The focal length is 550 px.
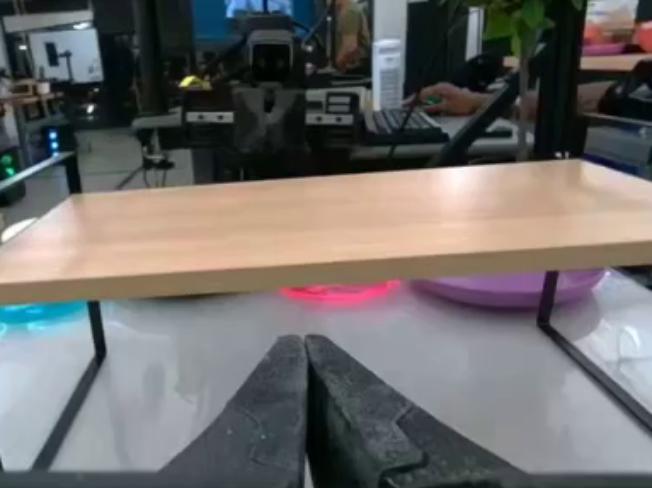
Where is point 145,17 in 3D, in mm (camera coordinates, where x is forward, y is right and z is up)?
(880, -293, 367)

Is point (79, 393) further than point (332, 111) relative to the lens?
No

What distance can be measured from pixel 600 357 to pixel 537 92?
0.399 m

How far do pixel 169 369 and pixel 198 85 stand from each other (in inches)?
12.27

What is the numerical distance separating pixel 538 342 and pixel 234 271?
0.320 meters

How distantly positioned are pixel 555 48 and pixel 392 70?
1.024 metres

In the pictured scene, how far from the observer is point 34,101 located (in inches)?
146.07

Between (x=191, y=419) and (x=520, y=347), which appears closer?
(x=191, y=419)

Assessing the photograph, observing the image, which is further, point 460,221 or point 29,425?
point 29,425

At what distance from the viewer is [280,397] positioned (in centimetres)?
7.7

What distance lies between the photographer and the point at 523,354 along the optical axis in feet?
1.509

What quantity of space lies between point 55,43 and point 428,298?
3.997 meters

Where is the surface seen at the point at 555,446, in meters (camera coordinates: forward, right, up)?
(0.350, 0.140, -0.125)

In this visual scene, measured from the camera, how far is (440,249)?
0.274 metres

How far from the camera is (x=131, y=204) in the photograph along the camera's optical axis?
15.38 inches

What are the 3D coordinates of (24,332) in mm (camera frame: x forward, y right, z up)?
(513, -301, -88)

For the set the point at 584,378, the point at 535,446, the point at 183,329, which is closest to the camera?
the point at 535,446

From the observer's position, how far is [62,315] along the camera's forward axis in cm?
55.1

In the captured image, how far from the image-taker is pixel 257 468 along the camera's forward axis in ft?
0.188

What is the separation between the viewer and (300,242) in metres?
0.291

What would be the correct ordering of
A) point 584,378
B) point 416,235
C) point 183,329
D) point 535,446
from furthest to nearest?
point 183,329 > point 584,378 > point 535,446 > point 416,235

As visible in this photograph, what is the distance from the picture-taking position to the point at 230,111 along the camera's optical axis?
56.8 centimetres

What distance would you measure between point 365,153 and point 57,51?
3480 millimetres
